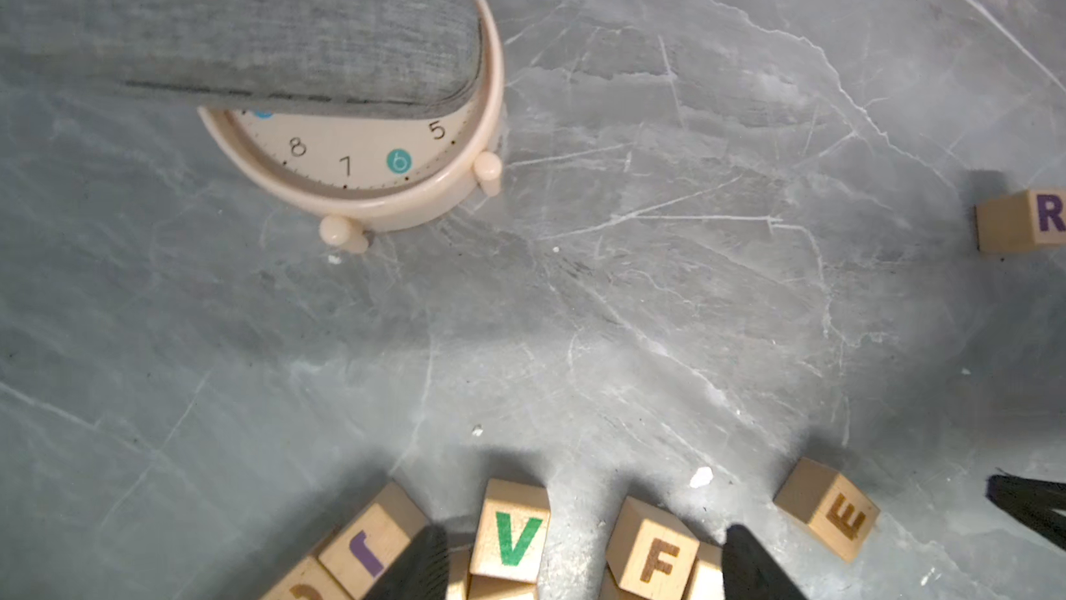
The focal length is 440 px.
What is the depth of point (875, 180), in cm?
26.2
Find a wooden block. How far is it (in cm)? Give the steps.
Pixel: (818, 496)
Edge pixels: (809, 531), (849, 481)
Apparent size = sqrt((849 - 809)^2 + (531 - 481)^2) = 64 px
Actual size: about 3.1 cm
Depth = focal length * actual size / apparent size = 440 * 3.1 / 64 = 21.3 cm
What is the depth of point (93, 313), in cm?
19.0
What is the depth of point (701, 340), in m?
0.236
